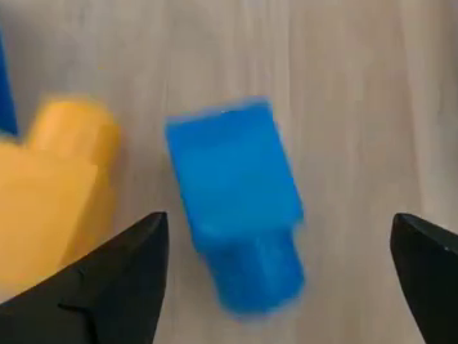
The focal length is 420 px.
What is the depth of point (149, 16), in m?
0.158
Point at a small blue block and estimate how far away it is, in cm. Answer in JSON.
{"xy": [236, 200], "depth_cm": 11.1}
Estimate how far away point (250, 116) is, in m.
0.120
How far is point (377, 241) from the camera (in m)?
0.139
